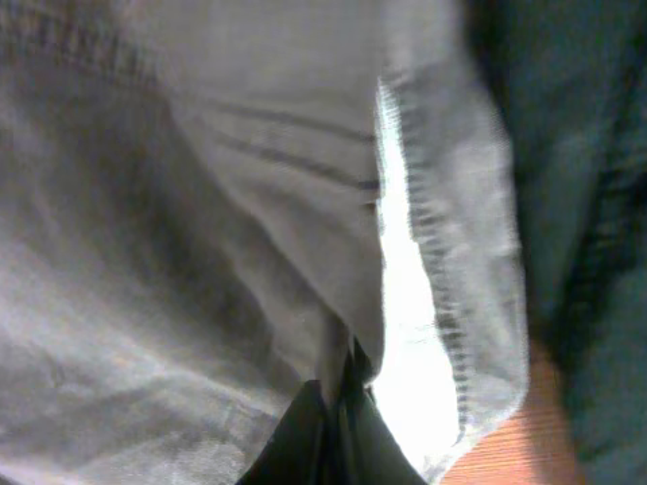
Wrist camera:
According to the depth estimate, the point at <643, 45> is 0.086 m from the camera.
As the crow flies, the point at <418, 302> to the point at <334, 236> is 0.034 m.
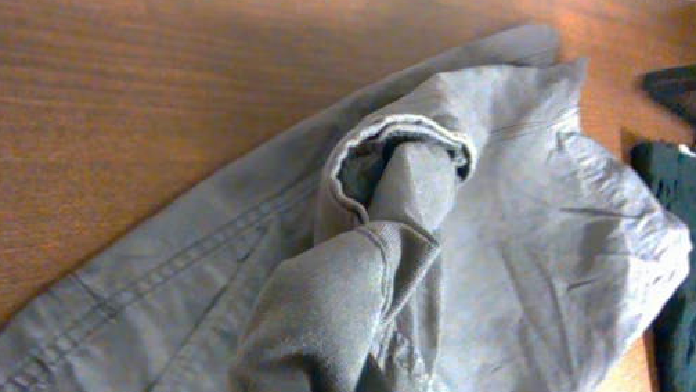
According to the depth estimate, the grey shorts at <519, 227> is 0.359 m from the camera.
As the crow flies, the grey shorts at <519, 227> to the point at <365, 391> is 0.321 m.
